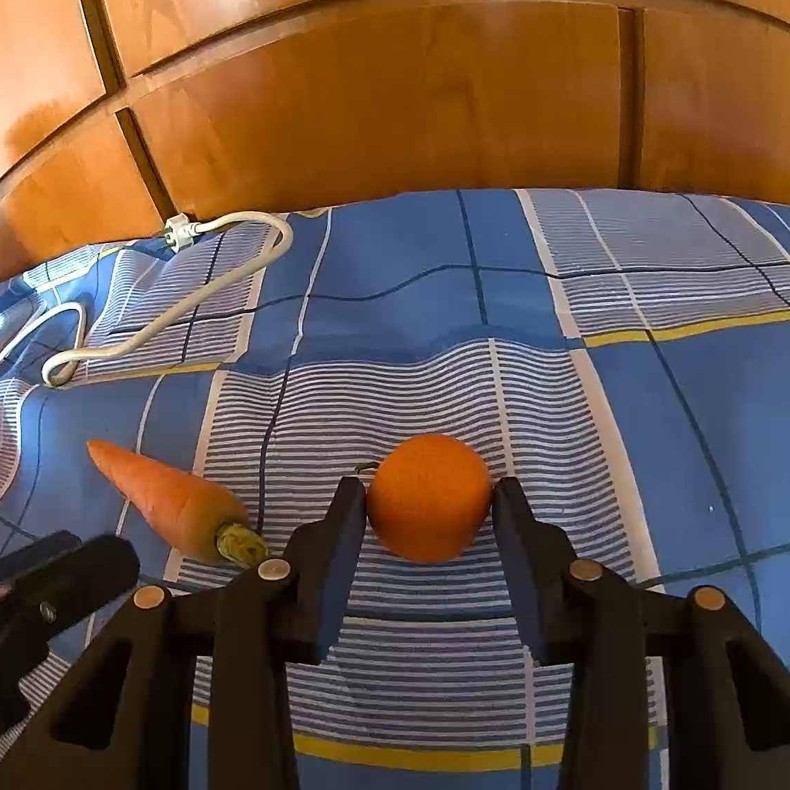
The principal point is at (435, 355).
If the camera's axes are x right, y up, z backward, what are the coordinates of the carrot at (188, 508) relative to the camera, in centimeters? (-8.2, -4.6, -12.5)
